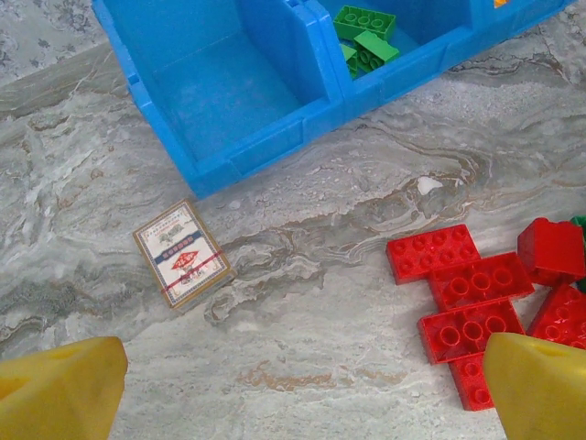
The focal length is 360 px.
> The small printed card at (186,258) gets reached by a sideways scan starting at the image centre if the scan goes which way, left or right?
left
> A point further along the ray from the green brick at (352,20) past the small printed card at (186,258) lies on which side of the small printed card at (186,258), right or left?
left
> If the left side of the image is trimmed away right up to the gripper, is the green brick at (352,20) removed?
no
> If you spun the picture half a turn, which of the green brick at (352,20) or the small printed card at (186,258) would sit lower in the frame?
the green brick
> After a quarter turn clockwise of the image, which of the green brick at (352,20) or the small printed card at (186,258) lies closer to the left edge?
the small printed card
